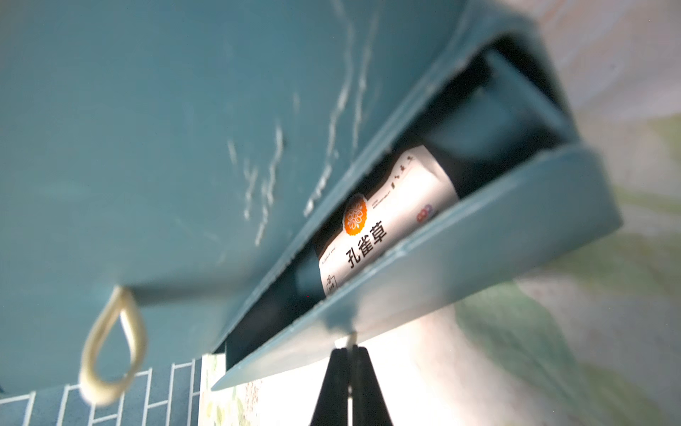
Query: Estimate the camera's range to point (542,352). I need it in m. Leave out the unit.
Result: 0.083
Query: How much farther into the scene does point (459,407) lie than point (594,43) in m? Leave out the unit.
Result: 0.021
Query: From this vantage point, how far off is point (564,349) in m? Leave out the unit.
Result: 0.079
Query: Which of point (130,320) and point (350,347) is at the front, depth-wise?
Result: point (130,320)
Query: So how far is point (459,407) from point (564,349) in m? Leave out the unit.
Result: 0.048
